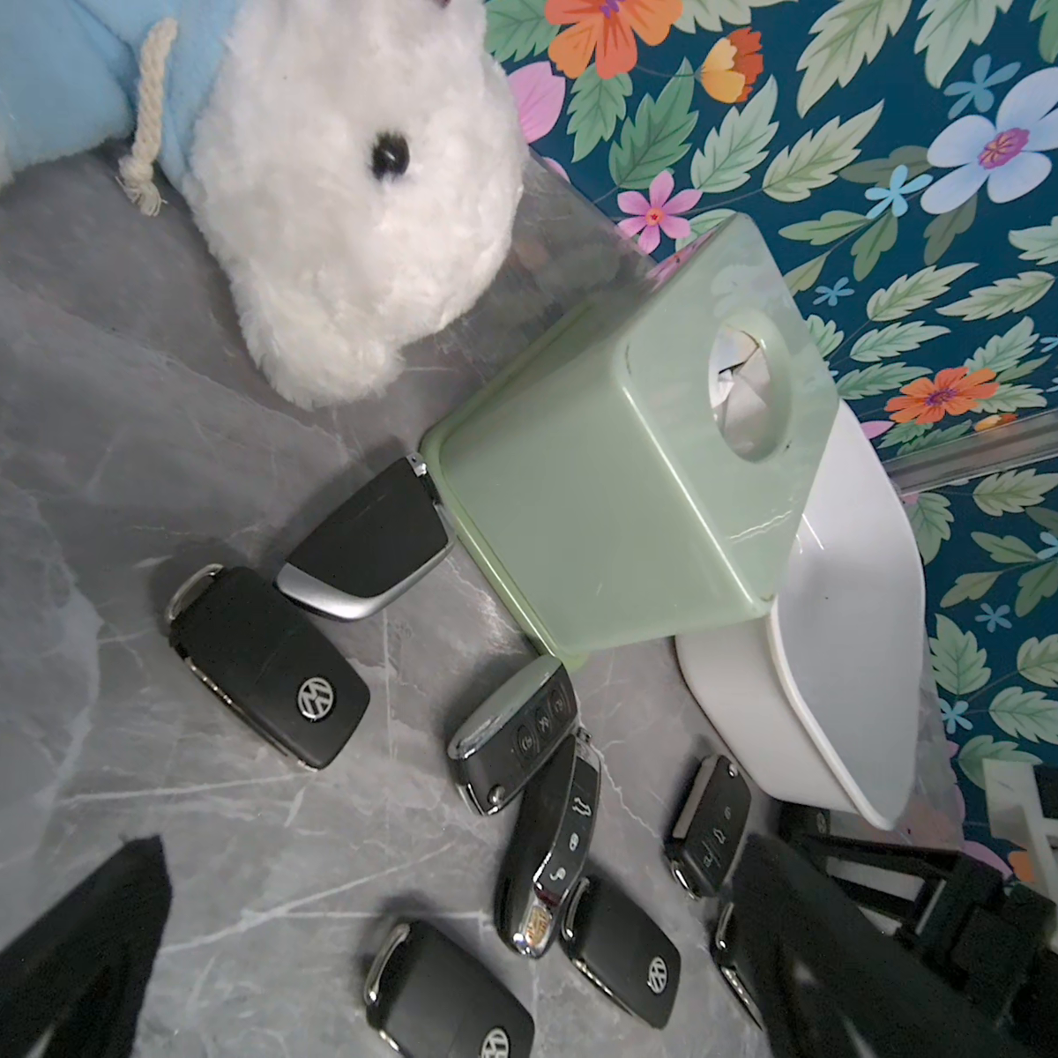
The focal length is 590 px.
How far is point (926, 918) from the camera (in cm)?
26.8
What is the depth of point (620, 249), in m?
0.410
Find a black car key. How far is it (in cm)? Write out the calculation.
Position in the image: (247, 641)
Endpoints: (183, 585), (350, 737)
Span in the image = sqrt((350 - 183)^2 + (737 - 585)^2) = 226 px
Physical span ≈ 6.8 cm
Depth = focal length * physical span / span in the image = 590 * 6.8 / 226 = 17.8 cm
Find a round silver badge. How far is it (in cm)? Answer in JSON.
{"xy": [317, 692], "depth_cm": 18.7}
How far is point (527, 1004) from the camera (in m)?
0.225
